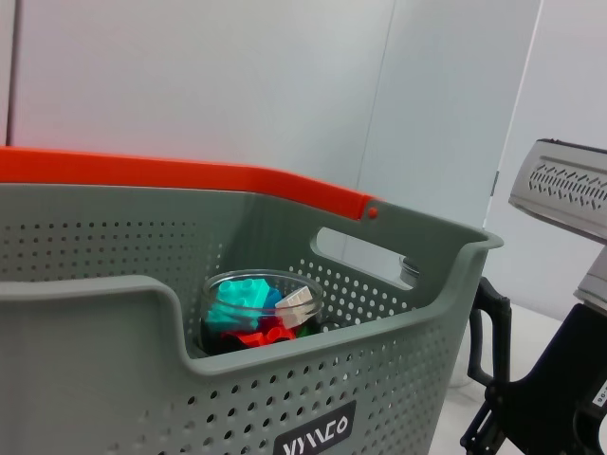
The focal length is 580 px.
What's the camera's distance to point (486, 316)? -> I'd say 69.7 cm.
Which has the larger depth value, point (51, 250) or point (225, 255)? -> Point (225, 255) is deeper.
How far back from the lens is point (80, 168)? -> Maybe 42.8 cm.
